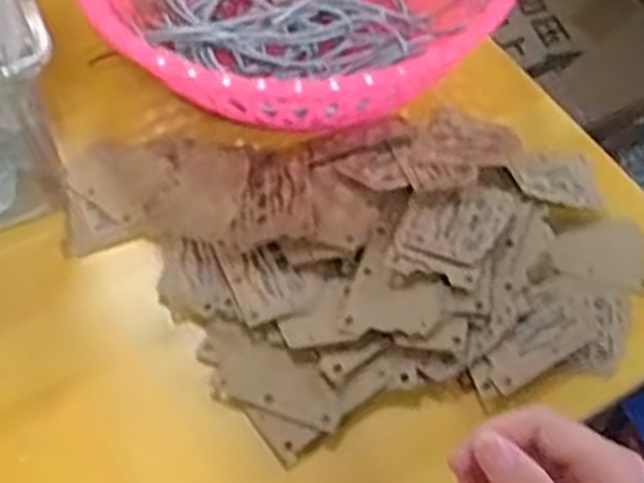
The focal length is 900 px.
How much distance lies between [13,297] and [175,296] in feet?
0.32

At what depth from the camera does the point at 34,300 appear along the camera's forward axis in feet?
1.92

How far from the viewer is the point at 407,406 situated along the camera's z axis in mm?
532

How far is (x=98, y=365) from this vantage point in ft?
1.83

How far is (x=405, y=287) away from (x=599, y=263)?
14.0cm

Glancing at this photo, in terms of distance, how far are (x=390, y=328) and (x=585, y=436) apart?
197 mm

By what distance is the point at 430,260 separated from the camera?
0.56 m

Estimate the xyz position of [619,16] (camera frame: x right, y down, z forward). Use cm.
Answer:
(35.4, -26.9, 103.2)

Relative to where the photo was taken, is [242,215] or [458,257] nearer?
[458,257]

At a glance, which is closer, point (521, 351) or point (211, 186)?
point (521, 351)

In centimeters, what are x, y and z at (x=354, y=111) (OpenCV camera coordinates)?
(2.2, -8.6, 59.5)

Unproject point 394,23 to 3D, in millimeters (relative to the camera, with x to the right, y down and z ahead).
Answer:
(56, -170, 695)

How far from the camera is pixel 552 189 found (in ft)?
1.99

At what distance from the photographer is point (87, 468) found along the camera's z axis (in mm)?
517

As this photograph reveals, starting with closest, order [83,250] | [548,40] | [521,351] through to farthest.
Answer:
[521,351], [83,250], [548,40]

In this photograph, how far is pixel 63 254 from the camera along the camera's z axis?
1.990ft

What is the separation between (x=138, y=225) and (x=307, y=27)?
205mm

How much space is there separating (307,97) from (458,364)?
7.51 inches

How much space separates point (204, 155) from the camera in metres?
0.65

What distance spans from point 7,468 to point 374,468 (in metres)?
0.20

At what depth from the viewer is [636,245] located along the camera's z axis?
0.61 meters

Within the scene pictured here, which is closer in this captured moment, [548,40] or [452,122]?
[452,122]

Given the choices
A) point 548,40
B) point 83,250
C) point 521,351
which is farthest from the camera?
point 548,40
